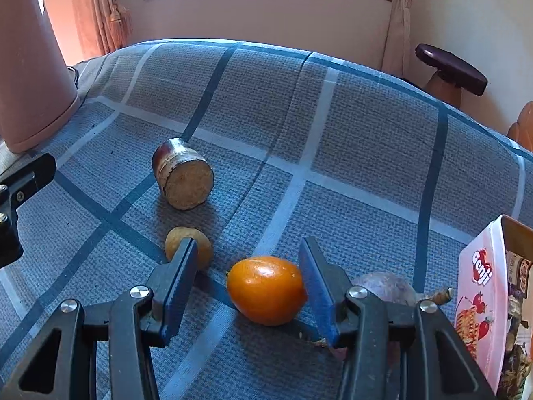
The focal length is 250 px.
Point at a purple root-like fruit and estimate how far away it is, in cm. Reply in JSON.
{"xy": [385, 285], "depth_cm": 8.7}
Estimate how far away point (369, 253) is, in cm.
14.2
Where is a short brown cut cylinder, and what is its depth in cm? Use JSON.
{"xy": [185, 179], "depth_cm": 15.6}
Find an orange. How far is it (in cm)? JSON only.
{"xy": [264, 290], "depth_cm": 10.5}
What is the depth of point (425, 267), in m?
0.130
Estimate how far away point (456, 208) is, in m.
0.147
